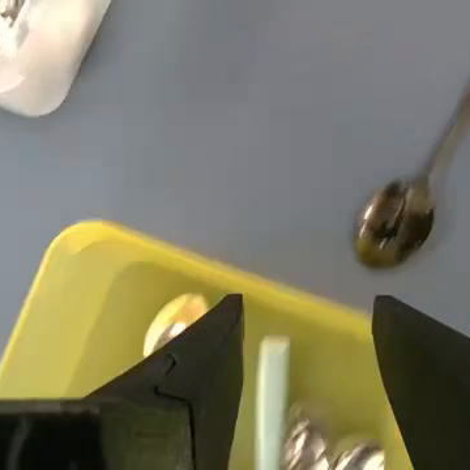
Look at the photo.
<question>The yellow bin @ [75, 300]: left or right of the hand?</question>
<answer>Left.</answer>
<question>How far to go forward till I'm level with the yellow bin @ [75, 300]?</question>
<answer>~8.9 cm.</answer>
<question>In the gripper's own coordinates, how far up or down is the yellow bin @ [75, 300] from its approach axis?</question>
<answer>Down 4.5 cm.</answer>
